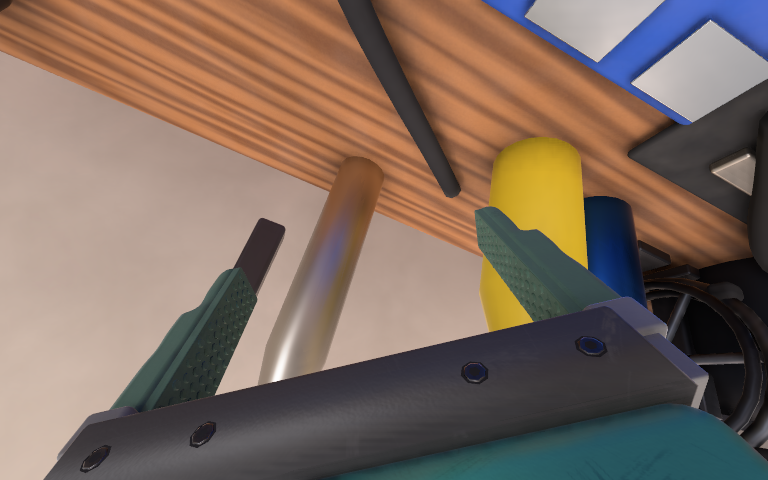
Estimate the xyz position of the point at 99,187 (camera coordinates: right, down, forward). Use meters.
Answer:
(-0.786, -0.145, 0.882)

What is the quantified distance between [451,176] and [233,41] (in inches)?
9.35

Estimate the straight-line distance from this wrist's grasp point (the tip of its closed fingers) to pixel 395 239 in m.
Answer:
1.00

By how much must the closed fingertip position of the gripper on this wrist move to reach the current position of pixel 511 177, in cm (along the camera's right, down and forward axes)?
(12.3, -6.3, 12.8)

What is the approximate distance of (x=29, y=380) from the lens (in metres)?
0.69

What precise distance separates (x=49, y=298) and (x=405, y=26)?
1005 mm

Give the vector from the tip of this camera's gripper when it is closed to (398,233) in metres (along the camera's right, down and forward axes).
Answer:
(0.064, -0.032, 1.016)

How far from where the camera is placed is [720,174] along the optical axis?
0.25 metres

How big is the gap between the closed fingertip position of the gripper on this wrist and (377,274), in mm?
930

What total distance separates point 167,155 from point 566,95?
1.10 m

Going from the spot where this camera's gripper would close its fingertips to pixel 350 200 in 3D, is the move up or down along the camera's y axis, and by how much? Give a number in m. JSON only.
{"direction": "up", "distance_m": 0.050}

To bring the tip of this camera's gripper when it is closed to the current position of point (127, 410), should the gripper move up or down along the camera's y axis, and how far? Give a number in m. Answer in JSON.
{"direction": "down", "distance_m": 0.035}

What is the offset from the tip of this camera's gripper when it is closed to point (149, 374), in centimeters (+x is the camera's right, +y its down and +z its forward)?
(-5.9, 3.2, -5.7)

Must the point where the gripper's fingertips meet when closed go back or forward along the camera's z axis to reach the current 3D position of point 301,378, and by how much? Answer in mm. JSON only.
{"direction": "back", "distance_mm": 88}

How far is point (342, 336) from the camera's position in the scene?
0.96 m

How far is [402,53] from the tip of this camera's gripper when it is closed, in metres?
0.19

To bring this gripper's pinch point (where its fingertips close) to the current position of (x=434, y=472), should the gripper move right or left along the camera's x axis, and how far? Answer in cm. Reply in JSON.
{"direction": "right", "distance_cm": 1.8}

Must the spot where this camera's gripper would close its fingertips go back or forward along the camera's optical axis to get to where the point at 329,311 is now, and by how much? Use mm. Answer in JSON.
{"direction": "forward", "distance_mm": 138}

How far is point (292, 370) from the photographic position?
0.26 m

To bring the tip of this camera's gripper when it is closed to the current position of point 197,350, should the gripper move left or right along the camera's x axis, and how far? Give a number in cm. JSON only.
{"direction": "left", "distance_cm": 5.2}
